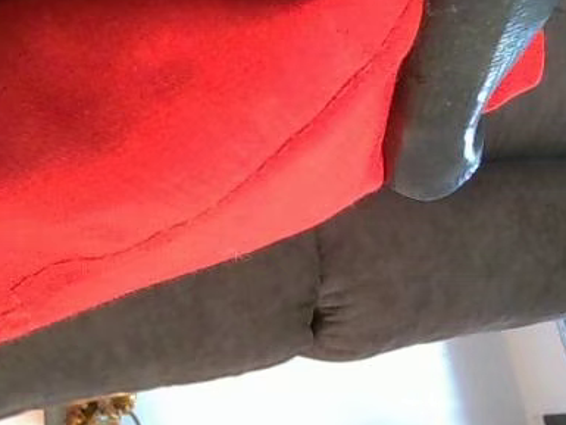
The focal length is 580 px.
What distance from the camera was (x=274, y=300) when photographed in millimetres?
608

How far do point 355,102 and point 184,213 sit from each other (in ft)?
0.075

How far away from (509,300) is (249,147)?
713 mm

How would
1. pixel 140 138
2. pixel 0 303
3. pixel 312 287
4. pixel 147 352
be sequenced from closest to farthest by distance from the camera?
pixel 140 138 → pixel 0 303 → pixel 147 352 → pixel 312 287

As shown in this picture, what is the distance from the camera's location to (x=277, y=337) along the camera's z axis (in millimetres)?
620

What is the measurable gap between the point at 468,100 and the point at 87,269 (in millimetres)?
53

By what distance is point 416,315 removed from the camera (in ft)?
2.187

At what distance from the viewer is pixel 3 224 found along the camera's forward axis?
2.43 inches

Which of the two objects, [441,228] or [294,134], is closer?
[294,134]

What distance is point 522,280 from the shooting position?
70.0 cm

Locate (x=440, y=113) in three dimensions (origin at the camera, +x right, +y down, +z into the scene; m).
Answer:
(0.019, -0.012, 0.068)

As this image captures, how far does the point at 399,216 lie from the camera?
2.155 feet

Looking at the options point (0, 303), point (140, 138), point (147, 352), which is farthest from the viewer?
point (147, 352)

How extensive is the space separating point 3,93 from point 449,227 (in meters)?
0.647

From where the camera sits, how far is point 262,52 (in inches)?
2.11

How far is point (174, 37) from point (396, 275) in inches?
24.31

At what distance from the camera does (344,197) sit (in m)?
0.088

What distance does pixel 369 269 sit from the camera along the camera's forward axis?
64.5 cm

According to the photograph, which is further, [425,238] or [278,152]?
[425,238]

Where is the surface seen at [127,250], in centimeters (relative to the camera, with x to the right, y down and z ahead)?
(-2.0, 0.5, 7.5)

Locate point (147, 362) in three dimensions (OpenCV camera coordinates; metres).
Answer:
(-0.128, 0.142, 0.564)
